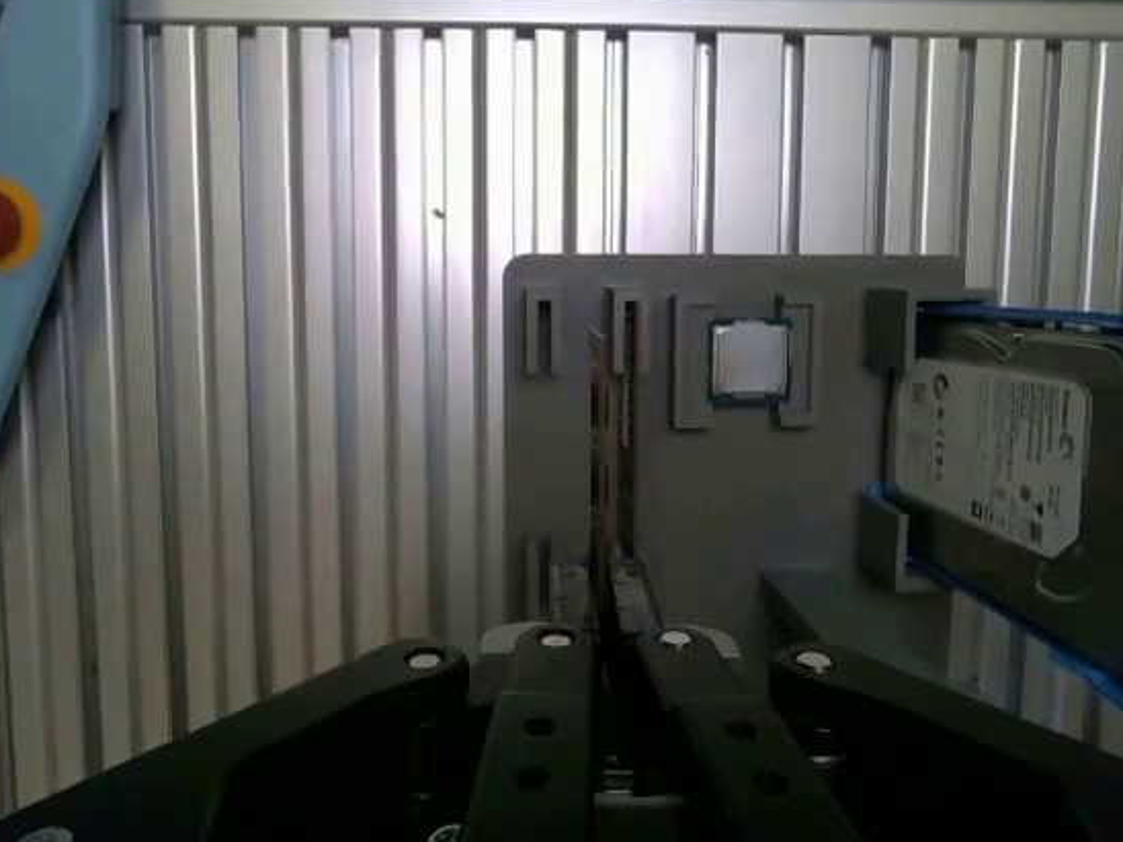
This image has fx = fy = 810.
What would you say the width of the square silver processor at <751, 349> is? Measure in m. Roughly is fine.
0.03 m.
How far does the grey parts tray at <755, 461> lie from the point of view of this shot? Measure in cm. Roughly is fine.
36 cm.
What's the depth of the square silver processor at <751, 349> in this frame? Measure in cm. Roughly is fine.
35 cm.
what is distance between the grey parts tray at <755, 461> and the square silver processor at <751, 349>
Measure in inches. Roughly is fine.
2 in.
